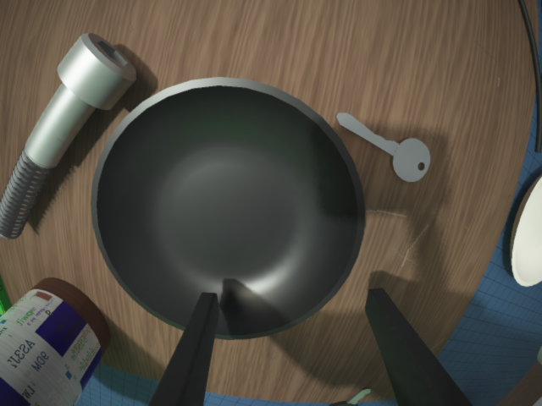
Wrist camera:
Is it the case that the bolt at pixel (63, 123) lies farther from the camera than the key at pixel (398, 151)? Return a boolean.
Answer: False
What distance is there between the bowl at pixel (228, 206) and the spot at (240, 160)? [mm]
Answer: ~21 mm
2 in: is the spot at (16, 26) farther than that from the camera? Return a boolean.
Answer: True
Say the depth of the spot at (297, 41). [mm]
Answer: ~103 mm
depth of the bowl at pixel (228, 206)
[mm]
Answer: ~119 mm
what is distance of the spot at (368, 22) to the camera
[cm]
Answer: ~10.0 cm
